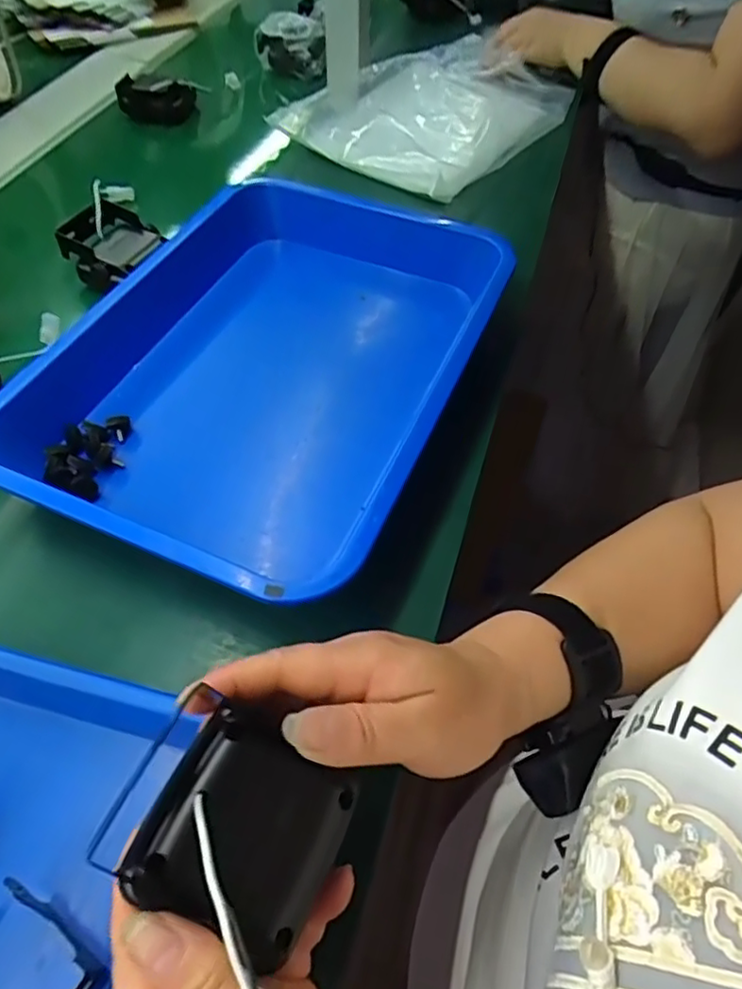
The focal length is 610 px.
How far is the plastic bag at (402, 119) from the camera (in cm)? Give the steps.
Edges: (268, 123), (573, 92)
Real span ≈ 34.0 cm
Span in pixels = √((573 - 268)² + (123 - 92)²) = 307 px
Distance from the camera = focal length × real span / span in pixels = 610 × 34.0 / 307 = 67.6 cm
